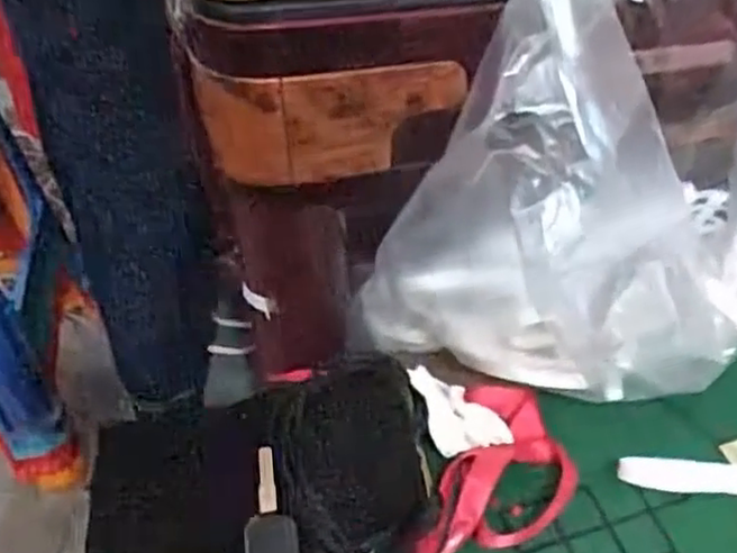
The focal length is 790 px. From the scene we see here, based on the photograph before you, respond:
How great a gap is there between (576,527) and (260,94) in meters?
0.298

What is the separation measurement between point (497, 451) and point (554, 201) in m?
0.184

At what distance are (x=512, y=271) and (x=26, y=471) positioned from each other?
31.08 inches

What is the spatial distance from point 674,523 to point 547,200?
22.5cm

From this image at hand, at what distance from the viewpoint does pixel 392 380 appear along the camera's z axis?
1.548 ft

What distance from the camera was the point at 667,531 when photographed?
447 mm

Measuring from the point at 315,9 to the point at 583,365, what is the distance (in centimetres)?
25.5

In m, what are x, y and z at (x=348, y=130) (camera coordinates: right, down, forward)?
(-0.009, -0.080, 0.442)

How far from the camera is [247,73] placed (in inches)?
16.37

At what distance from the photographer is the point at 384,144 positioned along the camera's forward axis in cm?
45.1

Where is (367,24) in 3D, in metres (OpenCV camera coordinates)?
(0.002, -0.125, 0.401)

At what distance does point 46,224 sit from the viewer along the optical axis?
1.144 metres

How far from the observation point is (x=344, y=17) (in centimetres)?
39.7

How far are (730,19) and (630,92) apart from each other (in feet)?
0.623

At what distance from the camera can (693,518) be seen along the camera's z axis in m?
0.446

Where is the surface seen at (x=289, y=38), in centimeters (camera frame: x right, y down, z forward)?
(-3.7, -11.7, 40.0)

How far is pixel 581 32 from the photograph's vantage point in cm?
34.4

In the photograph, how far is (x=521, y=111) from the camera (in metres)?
0.367
